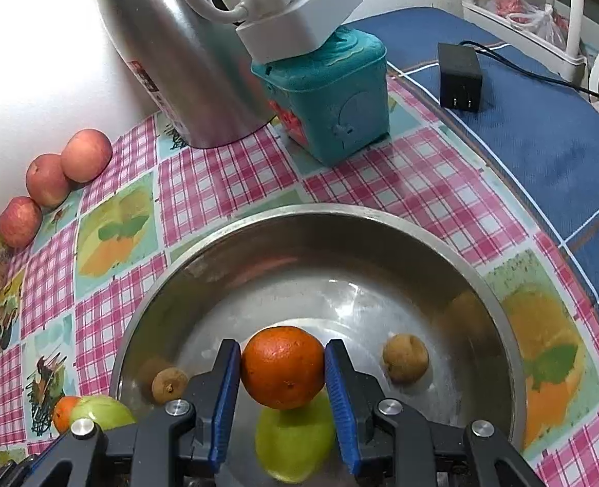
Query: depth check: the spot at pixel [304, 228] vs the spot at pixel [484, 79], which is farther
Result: the spot at pixel [484, 79]
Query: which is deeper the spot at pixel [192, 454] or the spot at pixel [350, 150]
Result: the spot at pixel [350, 150]
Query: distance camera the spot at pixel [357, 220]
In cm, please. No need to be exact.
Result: 18 cm
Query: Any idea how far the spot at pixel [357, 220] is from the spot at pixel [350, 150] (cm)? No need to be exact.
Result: 8 cm
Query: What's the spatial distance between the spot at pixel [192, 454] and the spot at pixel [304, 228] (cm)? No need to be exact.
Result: 15 cm
